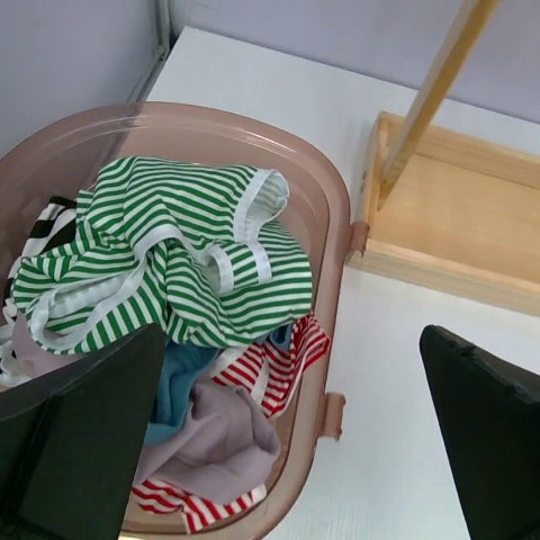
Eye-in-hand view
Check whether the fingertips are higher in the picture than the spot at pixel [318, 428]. Yes.
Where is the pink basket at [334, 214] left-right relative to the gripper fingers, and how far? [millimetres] 35 millimetres to the right.
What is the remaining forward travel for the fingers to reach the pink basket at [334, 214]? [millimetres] 273 millimetres.
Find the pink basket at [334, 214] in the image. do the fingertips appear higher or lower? Lower.
